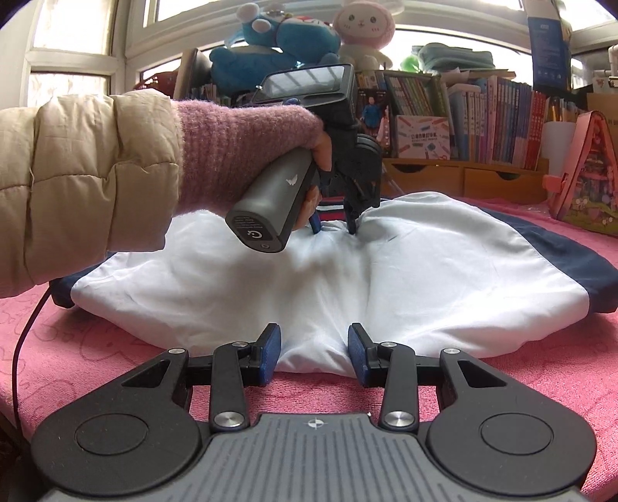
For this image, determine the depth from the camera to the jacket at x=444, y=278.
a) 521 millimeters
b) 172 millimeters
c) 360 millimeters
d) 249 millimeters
b
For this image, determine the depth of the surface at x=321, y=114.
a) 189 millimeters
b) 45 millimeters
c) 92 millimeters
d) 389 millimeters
a
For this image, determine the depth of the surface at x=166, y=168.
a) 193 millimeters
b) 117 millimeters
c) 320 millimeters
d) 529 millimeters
b
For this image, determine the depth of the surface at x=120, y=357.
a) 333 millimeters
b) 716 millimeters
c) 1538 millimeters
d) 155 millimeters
d
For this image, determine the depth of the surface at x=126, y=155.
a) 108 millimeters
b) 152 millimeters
a
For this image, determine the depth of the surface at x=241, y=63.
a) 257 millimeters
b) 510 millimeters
b
